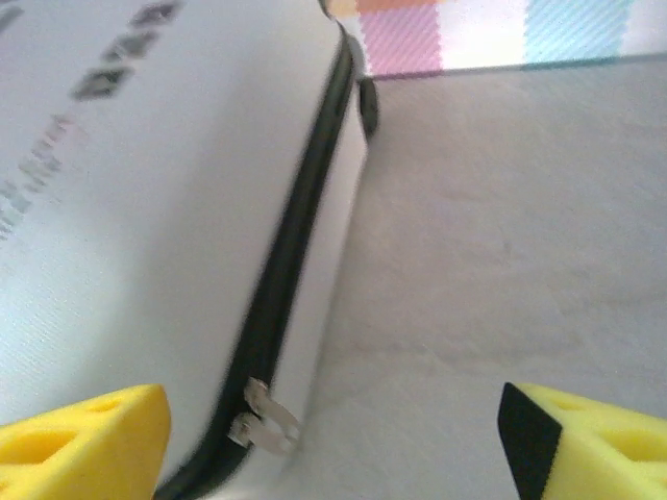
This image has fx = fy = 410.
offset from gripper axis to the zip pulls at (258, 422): Left 36 millimeters; down 92 millimeters.
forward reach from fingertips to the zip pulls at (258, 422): 75 millimeters.
